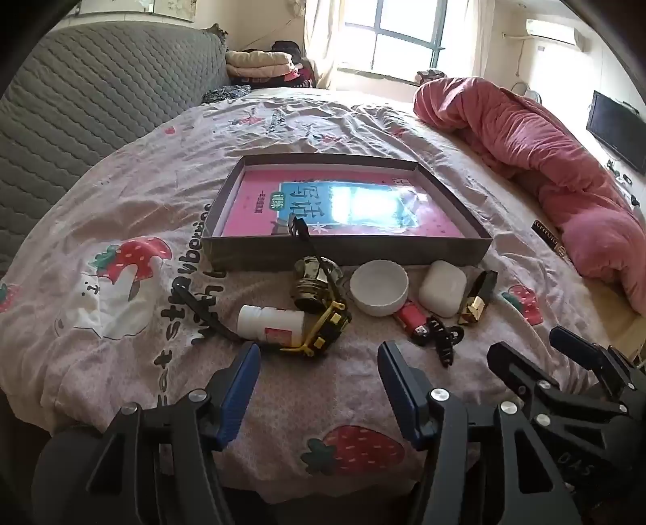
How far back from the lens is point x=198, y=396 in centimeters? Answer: around 7.3 centimetres
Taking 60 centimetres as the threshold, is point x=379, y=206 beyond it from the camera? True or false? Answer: false
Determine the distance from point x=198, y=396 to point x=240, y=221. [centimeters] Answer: around 22.4 centimetres
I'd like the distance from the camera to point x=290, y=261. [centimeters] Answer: around 22.1 centimetres
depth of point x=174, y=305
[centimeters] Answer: around 17.4 centimetres
